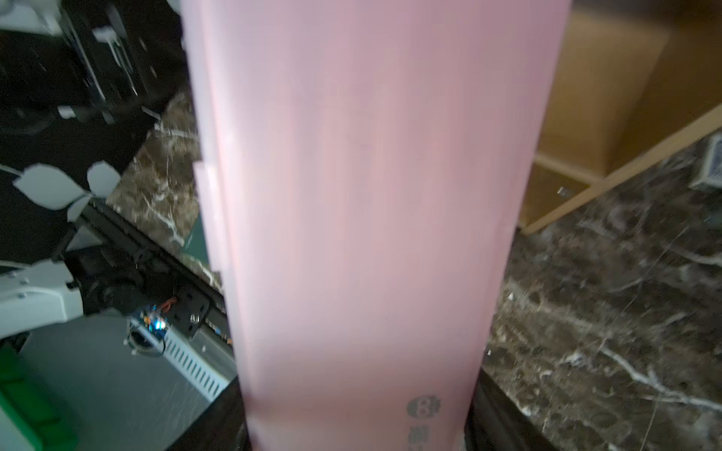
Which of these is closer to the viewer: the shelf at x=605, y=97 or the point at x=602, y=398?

shelf at x=605, y=97

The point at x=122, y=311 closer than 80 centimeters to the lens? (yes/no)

Yes.

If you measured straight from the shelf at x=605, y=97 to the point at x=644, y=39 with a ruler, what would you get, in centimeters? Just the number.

6.2

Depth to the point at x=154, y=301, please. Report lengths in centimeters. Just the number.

42.0

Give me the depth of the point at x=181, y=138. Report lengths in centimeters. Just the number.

55.4

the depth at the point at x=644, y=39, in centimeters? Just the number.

22.3

